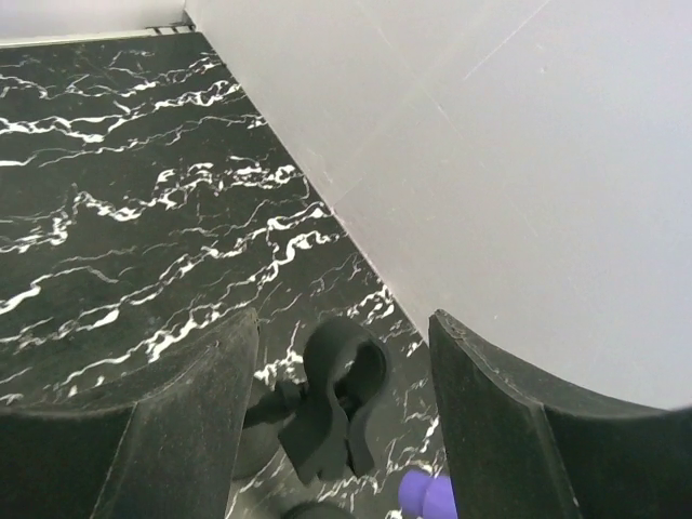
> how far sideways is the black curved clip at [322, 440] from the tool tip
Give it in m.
Left 0.013 m.
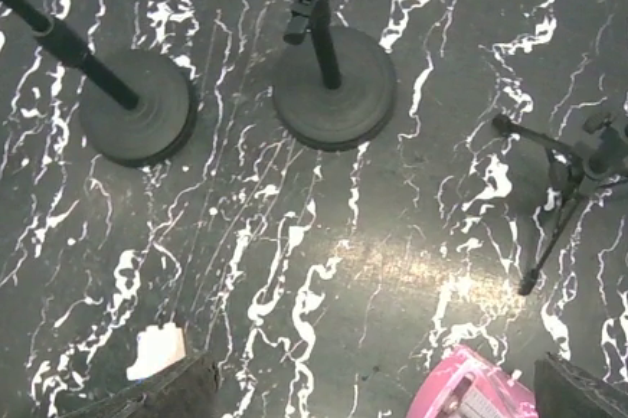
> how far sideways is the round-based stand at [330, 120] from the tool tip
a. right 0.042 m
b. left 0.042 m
b. left 0.042 m
